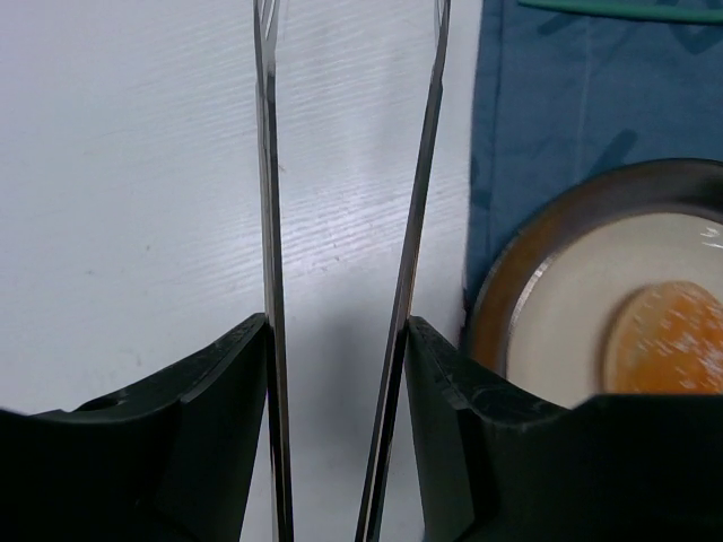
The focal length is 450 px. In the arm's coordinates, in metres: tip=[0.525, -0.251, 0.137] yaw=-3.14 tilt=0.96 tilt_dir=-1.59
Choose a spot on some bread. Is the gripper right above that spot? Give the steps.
Bread: pixel (663, 349)
Where the gripper would land: (339, 318)
Error right in the picture: about 0.156 m
Error up in the picture: about -0.013 m
Picture right, in the arm's axes = (cos(yaw), sin(yaw)) = (cos(-3.14), sin(-3.14)) = (-1.000, -0.002)
Picture up, in the arm's axes = (-sin(yaw), cos(yaw)) = (0.002, -1.000)
Move = error right * picture right + error up * picture up = 0.156 * (-1.000, -0.002) + (-0.013) * (0.002, -1.000) = (-0.156, 0.013) m
Target = tip + move = (0.525, -0.251) + (-0.156, 0.013) = (0.369, -0.238) m
Length of the move = sqrt((-0.156)^2 + 0.013^2) = 0.157 m
Lined up (within 0.02 m)? 0.157 >= 0.02, so no
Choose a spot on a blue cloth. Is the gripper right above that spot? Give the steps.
Blue cloth: pixel (581, 96)
Where the gripper would land: (339, 318)
Error right in the picture: about 0.142 m
Error up in the picture: about 0.132 m
Picture right, in the arm's axes = (cos(yaw), sin(yaw)) = (cos(-3.14), sin(-3.14)) = (-1.000, -0.002)
Picture up, in the arm's axes = (-sin(yaw), cos(yaw)) = (0.002, -1.000)
Move = error right * picture right + error up * picture up = 0.142 * (-1.000, -0.002) + 0.132 * (0.002, -1.000) = (-0.142, -0.132) m
Target = tip + move = (0.525, -0.251) + (-0.142, -0.132) = (0.383, -0.383) m
Length of the move = sqrt((-0.142)^2 + (-0.132)^2) = 0.194 m
Lined up (within 0.02 m)? 0.194 >= 0.02, so no
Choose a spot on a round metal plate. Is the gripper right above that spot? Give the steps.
Round metal plate: pixel (686, 186)
Where the gripper would land: (339, 318)
Error right in the picture: about 0.185 m
Error up in the picture: about 0.072 m
Picture right, in the arm's axes = (cos(yaw), sin(yaw)) = (cos(-3.14), sin(-3.14)) = (-1.000, -0.002)
Picture up, in the arm's axes = (-sin(yaw), cos(yaw)) = (0.002, -1.000)
Move = error right * picture right + error up * picture up = 0.185 * (-1.000, -0.002) + 0.072 * (0.002, -1.000) = (-0.185, -0.072) m
Target = tip + move = (0.525, -0.251) + (-0.185, -0.072) = (0.340, -0.323) m
Length of the move = sqrt((-0.185)^2 + (-0.072)^2) = 0.199 m
Lined up (within 0.02 m)? 0.199 >= 0.02, so no
